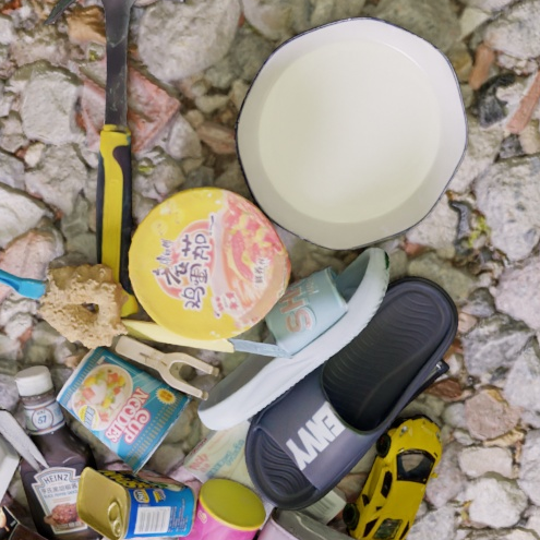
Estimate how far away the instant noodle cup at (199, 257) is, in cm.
92.8
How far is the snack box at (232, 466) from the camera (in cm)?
104.5
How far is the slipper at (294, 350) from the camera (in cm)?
95.5
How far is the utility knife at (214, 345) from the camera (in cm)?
94.7
